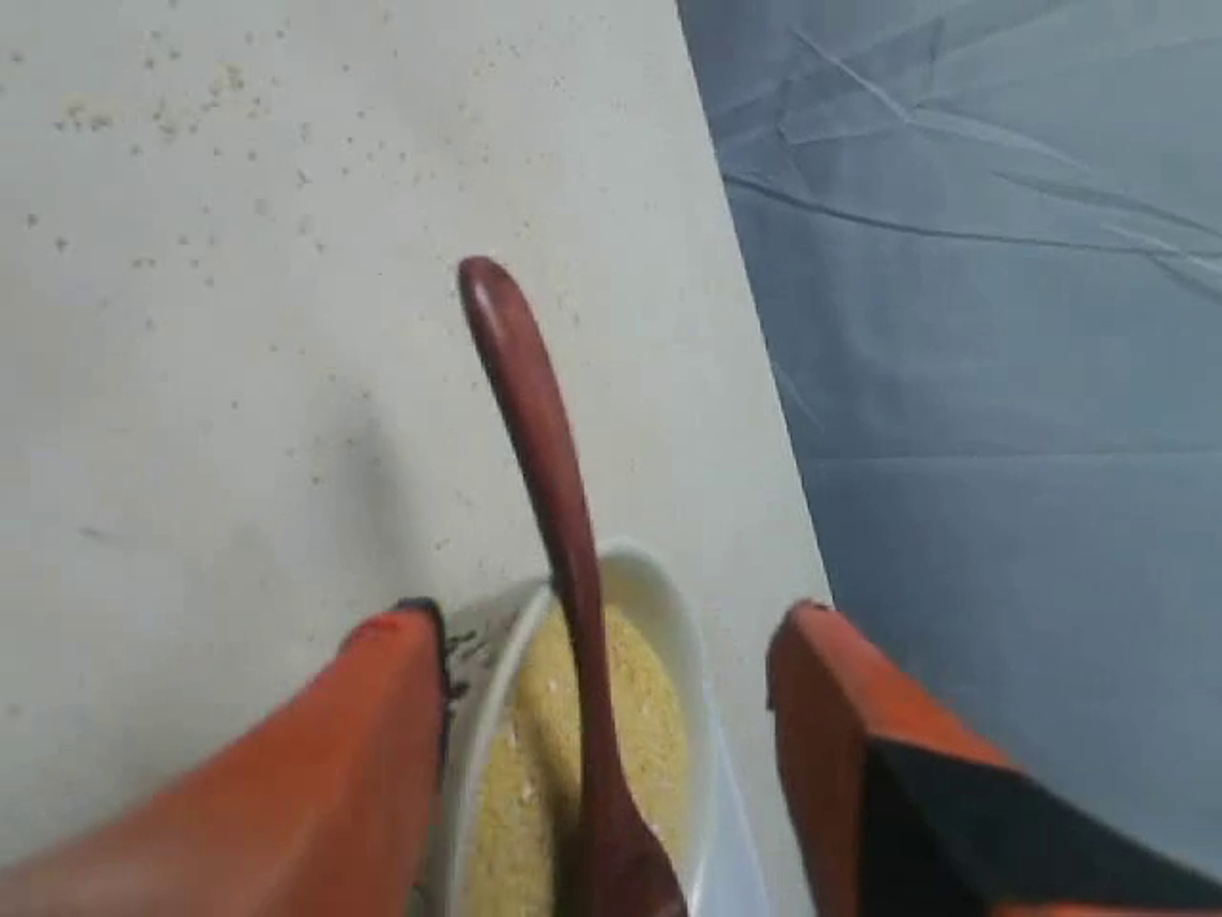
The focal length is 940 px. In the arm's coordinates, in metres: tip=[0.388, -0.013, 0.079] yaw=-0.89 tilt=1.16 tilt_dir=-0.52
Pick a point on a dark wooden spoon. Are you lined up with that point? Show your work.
Dark wooden spoon: pixel (625, 877)
Going straight down, the gripper lands at: (105, 598)
Error right in the picture ~ 0.072 m
Error up in the picture ~ -0.067 m
Picture right, in the arm's axes = (cos(yaw), sin(yaw)) = (cos(-0.89), sin(-0.89)) = (0.629, -0.777)
Picture up, in the arm's axes = (-sin(yaw), cos(yaw)) = (0.777, 0.629)
Move = error right * picture right + error up * picture up = 0.072 * (0.629, -0.777) + (-0.067) * (0.777, 0.629) = (-0.007, -0.098) m
New position = tip + move = (0.388, -0.013) + (-0.007, -0.098) = (0.381, -0.111) m
Distance to move = sqrt((-0.007)**2 + (-0.098)**2) = 0.098 m
Lined up (within 0.02 m)? 0.098 >= 0.02, so no
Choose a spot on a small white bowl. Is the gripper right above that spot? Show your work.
Small white bowl: pixel (638, 587)
Going straight down, the gripper lands at: (105, 598)
Error right in the picture ~ 0.111 m
Error up in the picture ~ -0.014 m
Picture right, in the arm's axes = (cos(yaw), sin(yaw)) = (cos(-0.89), sin(-0.89)) = (0.629, -0.777)
Picture up, in the arm's axes = (-sin(yaw), cos(yaw)) = (0.777, 0.629)
Move = error right * picture right + error up * picture up = 0.111 * (0.629, -0.777) + (-0.014) * (0.777, 0.629) = (0.059, -0.095) m
New position = tip + move = (0.388, -0.013) + (0.059, -0.095) = (0.447, -0.108) m
Distance to move = sqrt(0.059**2 + (-0.095)**2) = 0.112 m
Lined up (within 0.02 m)? 0.112 >= 0.02, so no
